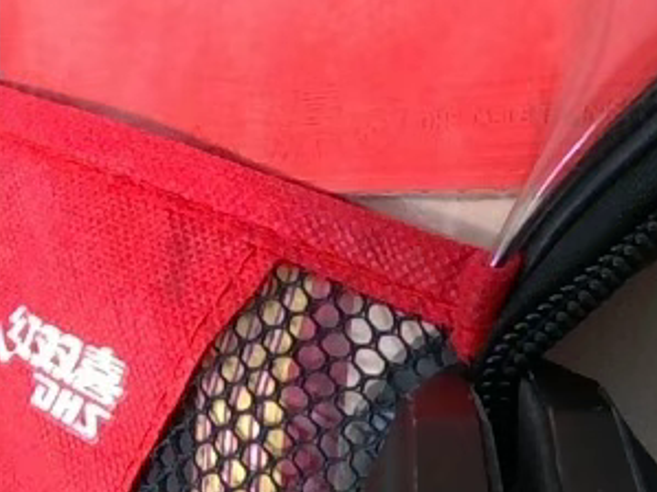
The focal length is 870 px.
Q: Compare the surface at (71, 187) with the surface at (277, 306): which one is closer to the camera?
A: surface at (277, 306)
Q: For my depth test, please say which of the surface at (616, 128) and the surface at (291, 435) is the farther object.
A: surface at (291, 435)
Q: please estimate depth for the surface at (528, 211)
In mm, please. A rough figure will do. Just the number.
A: 87
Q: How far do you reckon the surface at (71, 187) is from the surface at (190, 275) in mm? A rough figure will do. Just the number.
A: 34
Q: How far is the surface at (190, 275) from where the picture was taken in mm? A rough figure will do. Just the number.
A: 126
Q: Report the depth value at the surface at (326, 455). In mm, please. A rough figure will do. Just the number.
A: 107
